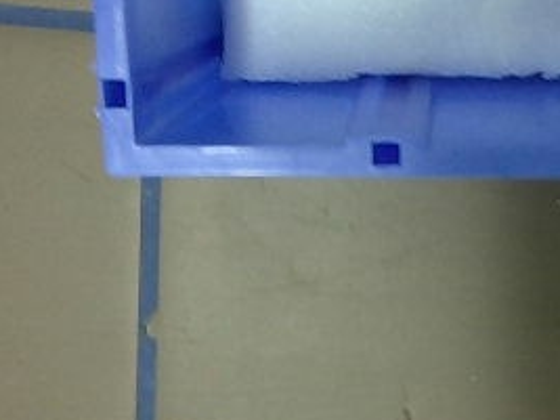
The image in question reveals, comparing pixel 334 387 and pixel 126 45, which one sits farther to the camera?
pixel 334 387

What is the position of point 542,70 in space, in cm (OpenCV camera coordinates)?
(11.9, -6.3, 43.0)

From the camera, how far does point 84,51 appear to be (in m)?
0.493

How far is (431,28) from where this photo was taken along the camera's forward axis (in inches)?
16.98

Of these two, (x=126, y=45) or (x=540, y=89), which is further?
(x=540, y=89)

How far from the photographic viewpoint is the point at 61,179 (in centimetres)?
51.4

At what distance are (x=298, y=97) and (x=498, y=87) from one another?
3.55 inches

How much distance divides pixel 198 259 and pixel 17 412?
0.425ft

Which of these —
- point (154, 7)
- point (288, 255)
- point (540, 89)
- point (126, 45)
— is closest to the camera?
point (126, 45)

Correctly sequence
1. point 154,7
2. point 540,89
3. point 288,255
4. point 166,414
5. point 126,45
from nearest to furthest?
1. point 126,45
2. point 154,7
3. point 540,89
4. point 288,255
5. point 166,414

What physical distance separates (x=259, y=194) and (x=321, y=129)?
5.15 inches

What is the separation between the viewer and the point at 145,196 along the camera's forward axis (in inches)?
20.09

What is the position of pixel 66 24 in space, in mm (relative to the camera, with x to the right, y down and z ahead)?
(-103, -91, 490)

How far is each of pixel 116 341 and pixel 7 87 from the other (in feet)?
0.463

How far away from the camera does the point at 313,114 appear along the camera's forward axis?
0.401 m

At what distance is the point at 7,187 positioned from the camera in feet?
1.705

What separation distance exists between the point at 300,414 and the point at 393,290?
0.277 ft

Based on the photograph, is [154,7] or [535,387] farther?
[535,387]

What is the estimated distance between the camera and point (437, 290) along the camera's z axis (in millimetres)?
502

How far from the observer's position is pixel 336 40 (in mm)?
439

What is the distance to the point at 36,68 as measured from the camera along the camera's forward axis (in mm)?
499

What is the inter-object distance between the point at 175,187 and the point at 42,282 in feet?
0.282

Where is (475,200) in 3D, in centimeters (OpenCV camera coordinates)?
(9.8, -0.4, 48.6)
